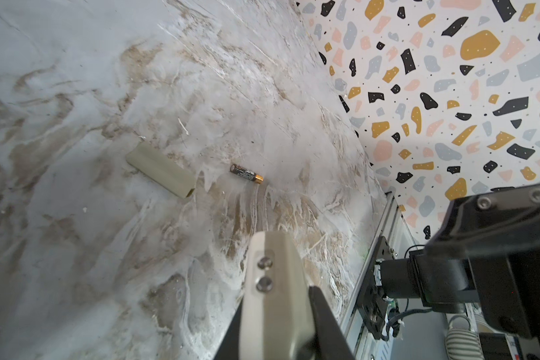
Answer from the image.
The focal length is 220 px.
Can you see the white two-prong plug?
no
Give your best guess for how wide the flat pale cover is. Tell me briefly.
0.023 m or so.
